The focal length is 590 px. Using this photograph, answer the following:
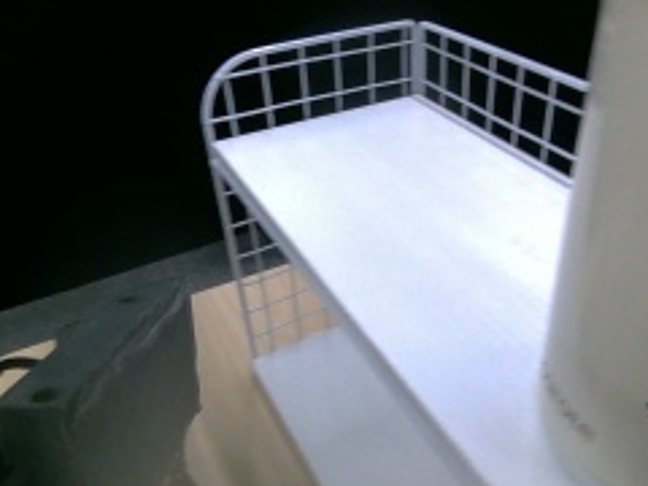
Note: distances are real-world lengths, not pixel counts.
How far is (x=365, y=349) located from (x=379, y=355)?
0.041 ft

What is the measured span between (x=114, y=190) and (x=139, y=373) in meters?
1.37

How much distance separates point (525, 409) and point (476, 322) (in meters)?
0.04

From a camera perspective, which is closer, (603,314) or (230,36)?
(603,314)

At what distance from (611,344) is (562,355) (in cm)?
2.2

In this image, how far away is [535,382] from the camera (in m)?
0.19

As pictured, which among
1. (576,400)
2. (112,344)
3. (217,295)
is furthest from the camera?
(217,295)

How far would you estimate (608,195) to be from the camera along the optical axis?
129 mm

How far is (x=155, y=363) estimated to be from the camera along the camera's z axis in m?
0.09

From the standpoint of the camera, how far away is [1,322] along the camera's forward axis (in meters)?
1.57

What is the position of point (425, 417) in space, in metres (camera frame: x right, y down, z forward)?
(0.034, 0.058, 0.190)

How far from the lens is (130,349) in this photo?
79 millimetres

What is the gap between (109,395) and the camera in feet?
0.24

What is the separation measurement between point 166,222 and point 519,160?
122.5cm

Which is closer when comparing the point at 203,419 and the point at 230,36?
the point at 203,419

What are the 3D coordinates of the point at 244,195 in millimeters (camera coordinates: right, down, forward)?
(-44, -26, 339)

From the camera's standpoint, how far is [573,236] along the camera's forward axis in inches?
5.82

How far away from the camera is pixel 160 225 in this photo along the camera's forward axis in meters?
1.46

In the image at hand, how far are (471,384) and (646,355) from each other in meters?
0.07

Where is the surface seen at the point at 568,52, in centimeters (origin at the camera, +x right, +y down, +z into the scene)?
(64.8, -50.4, 152.6)

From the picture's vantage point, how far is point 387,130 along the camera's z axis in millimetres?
377

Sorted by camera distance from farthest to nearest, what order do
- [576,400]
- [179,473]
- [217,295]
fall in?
1. [217,295]
2. [179,473]
3. [576,400]
